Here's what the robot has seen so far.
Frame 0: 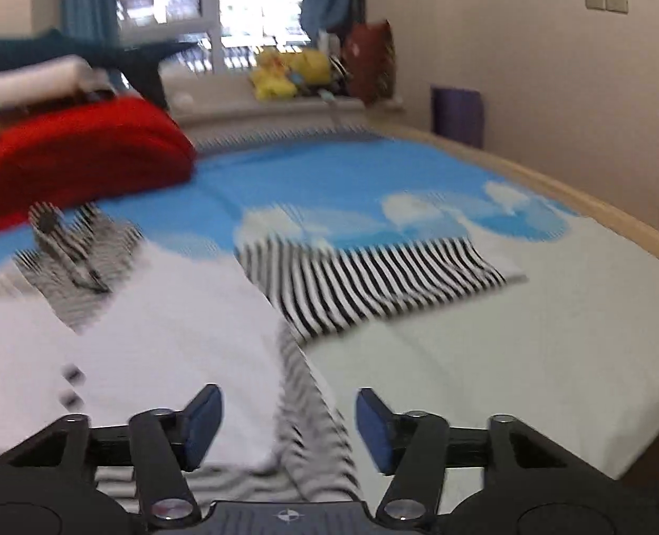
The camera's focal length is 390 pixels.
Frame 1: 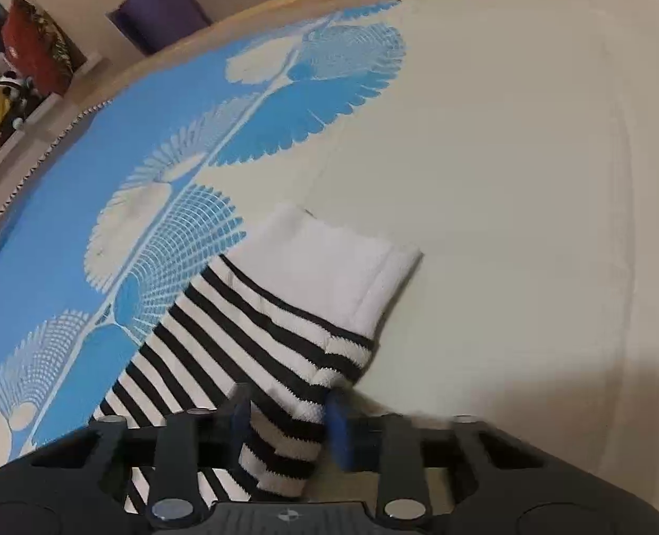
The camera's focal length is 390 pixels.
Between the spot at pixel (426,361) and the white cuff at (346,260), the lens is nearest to the spot at pixel (426,361).
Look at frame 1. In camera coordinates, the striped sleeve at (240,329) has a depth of 19.3cm.
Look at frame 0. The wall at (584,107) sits 104.5cm from the camera.
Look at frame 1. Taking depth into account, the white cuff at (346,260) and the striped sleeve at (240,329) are 6.3cm apart.
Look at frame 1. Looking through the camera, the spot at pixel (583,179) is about 18.1cm away.
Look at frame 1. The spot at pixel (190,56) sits 70.8cm from the camera.
